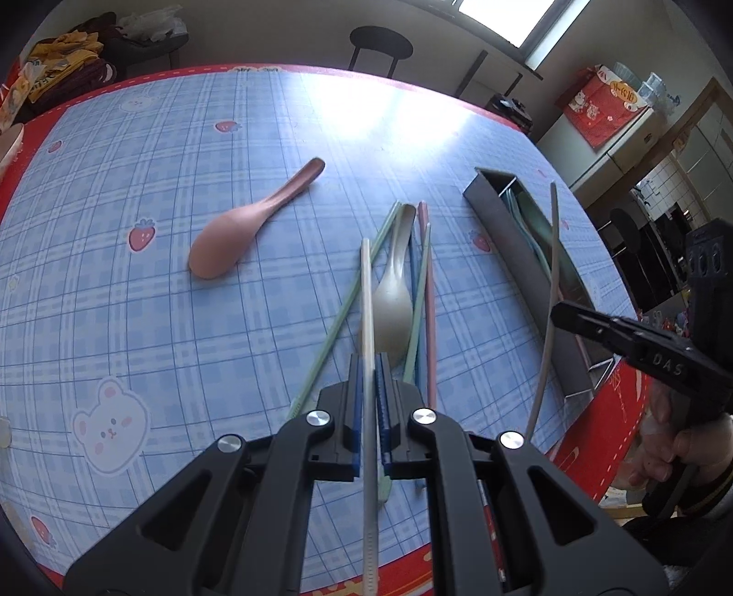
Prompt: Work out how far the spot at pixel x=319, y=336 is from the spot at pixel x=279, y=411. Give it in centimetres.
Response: 5.8 centimetres.

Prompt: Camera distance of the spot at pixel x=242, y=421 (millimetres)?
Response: 146 millimetres.

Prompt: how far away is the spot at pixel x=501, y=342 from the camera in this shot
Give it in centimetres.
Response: 24.4 centimetres.

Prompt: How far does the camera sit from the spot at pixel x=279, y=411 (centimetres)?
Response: 15.7 centimetres.

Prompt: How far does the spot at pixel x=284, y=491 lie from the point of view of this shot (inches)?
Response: 2.0 inches.

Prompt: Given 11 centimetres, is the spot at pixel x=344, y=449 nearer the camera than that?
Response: Yes.

